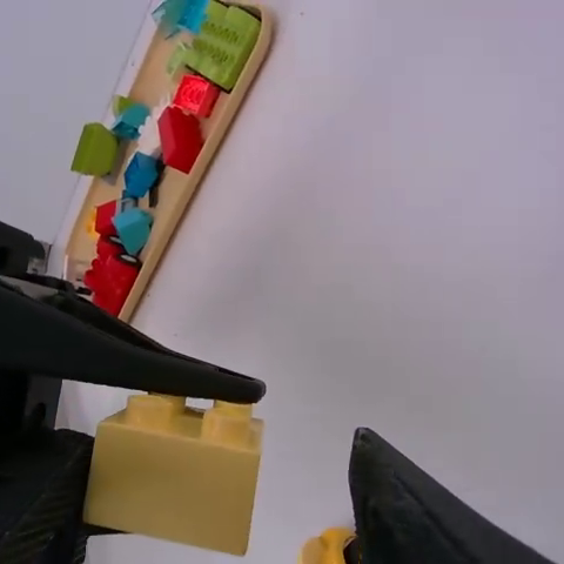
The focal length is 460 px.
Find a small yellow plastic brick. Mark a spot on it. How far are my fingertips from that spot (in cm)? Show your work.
Where the fingertips would meet: pixel (222, 456), depth ≈ 9.5 cm
Small yellow plastic brick: pixel (174, 470), depth ≈ 8.9 cm
Forward = object depth - fingertip depth = 8.9 - 9.5 = -0.6 cm
Right of the fingertips ≈ -0.9 cm
Down from the fingertips ≈ 0.1 cm
Distance = sqrt(forward^2 + right^2 + down^2) = sqrt((-0.6)^2 + (-0.9)^2 + 0.1^2) = 1.1 cm
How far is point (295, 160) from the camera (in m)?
0.304
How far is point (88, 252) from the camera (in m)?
0.596
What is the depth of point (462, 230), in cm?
19.9
